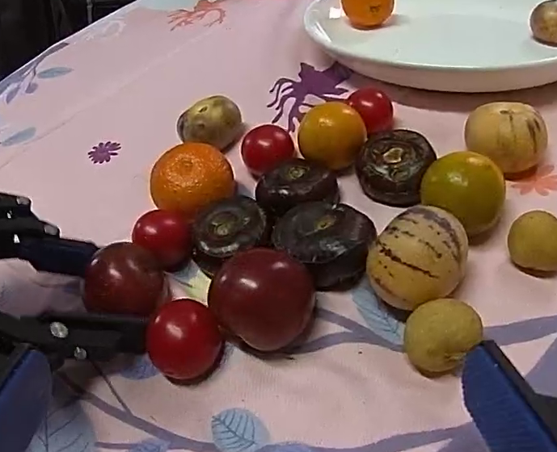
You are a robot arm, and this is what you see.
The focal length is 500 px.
Operator: Measure the spot at column 369, row 381 to the spot at column 394, row 437, straight line.
A) 2.5 centimeters
B) 8.2 centimeters
C) 4.5 centimeters
Robot: A)
Operator: Between the spot at column 340, row 182 and the spot at column 124, row 123, what's closest to the camera?
A) the spot at column 340, row 182
B) the spot at column 124, row 123
Robot: A)
Operator: Distance of the spot at column 393, row 190 relative to the spot at column 340, row 182?
A) 2.4 centimeters
B) 3.7 centimeters
Robot: B)
Operator: Which lies at a shorter distance from the camera: the spot at column 393, row 190 or the spot at column 394, row 437?
A) the spot at column 394, row 437
B) the spot at column 393, row 190
Robot: A)
Operator: Please tell me the depth of the spot at column 10, row 43 as seen from the camera.
A) 103.4 centimeters
B) 173.6 centimeters
Robot: B)
Operator: Estimate the distance from the camera to the spot at column 164, row 303.
A) 71.2 centimeters
B) 129.8 centimeters
C) 21.4 centimeters
D) 39.1 centimeters
Robot: C)
